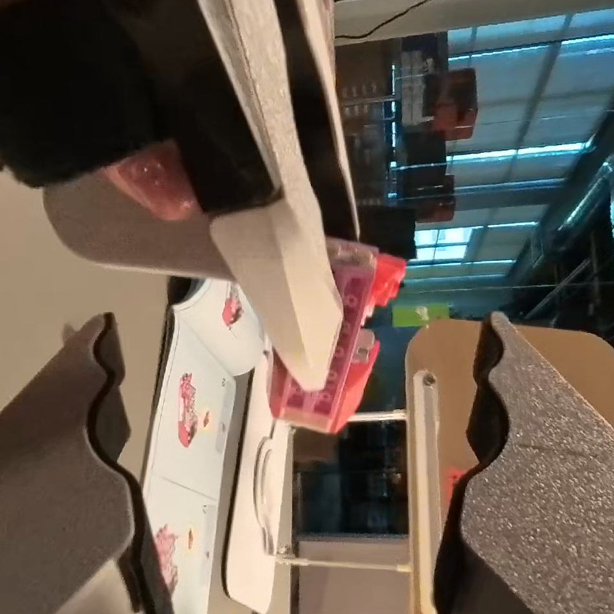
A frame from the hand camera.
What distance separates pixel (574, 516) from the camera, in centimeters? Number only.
7.3
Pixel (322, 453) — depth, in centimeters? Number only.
298.5
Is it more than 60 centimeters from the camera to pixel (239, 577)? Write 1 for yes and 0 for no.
0
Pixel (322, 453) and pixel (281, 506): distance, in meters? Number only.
2.474
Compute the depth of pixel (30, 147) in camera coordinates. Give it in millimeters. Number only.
87
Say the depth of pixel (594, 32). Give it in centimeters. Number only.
429.6
